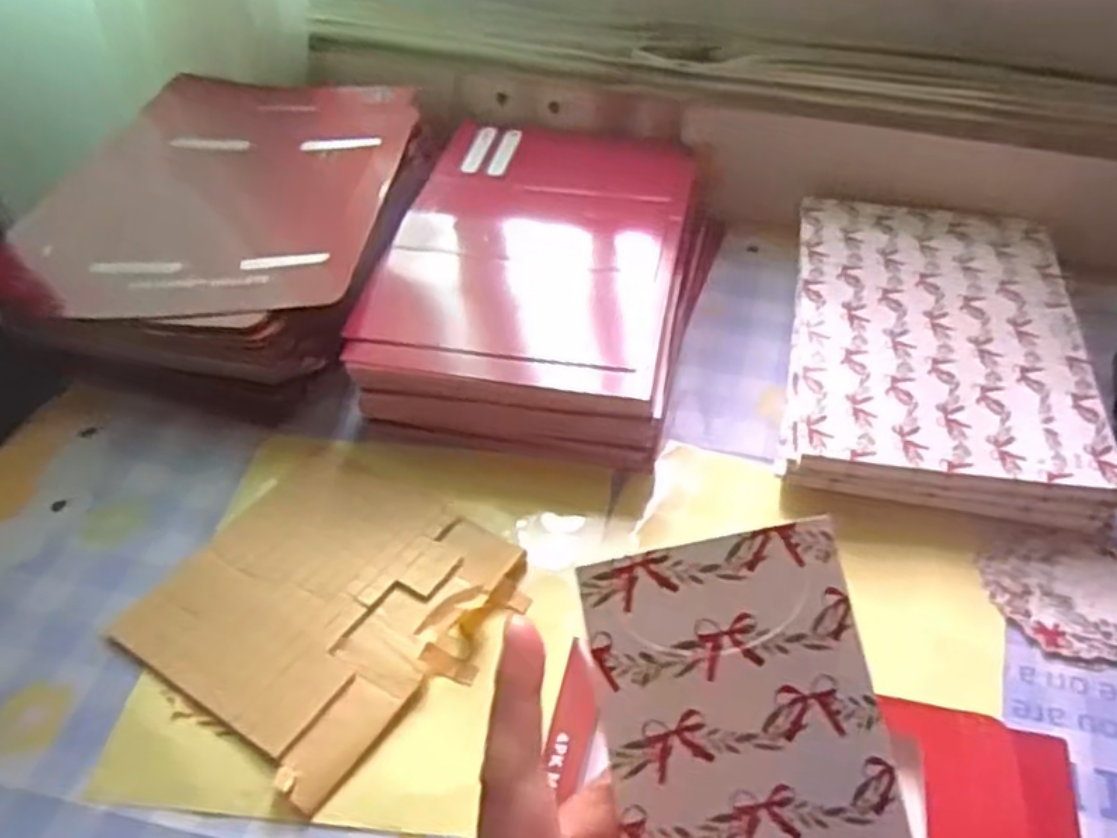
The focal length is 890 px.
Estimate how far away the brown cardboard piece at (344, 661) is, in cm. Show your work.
Edge pixels: (207, 720), (454, 505)
Actual span ≈ 17.0 cm
Span in the image = √((454 − 207)² + (720 − 505)²) = 327 px
Depth = focal length × actual span / span in the image = 890 × 17.0 / 327 = 46.3 cm
